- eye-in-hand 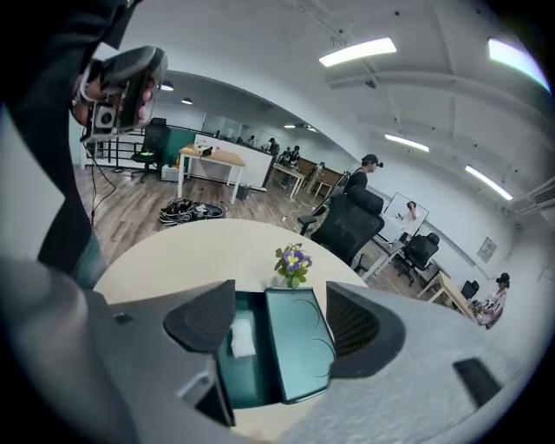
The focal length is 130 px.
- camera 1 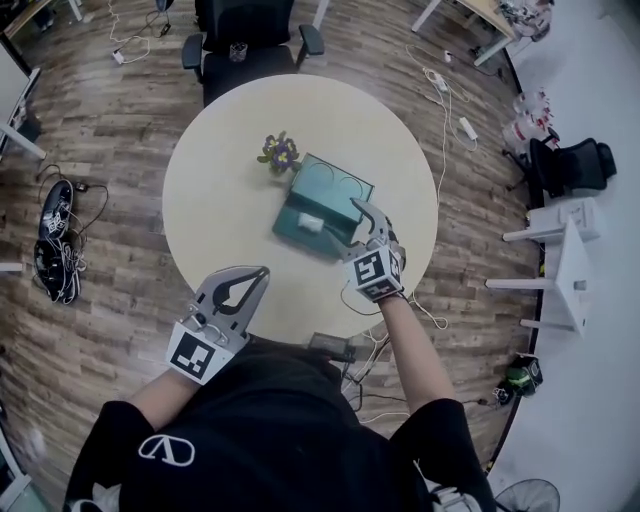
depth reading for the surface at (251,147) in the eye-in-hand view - 9.5 feet
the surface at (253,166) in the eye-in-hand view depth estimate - 10.5 feet
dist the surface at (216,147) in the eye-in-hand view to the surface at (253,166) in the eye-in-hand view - 3.4 feet
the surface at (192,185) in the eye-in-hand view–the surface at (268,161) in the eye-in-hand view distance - 6.4 feet
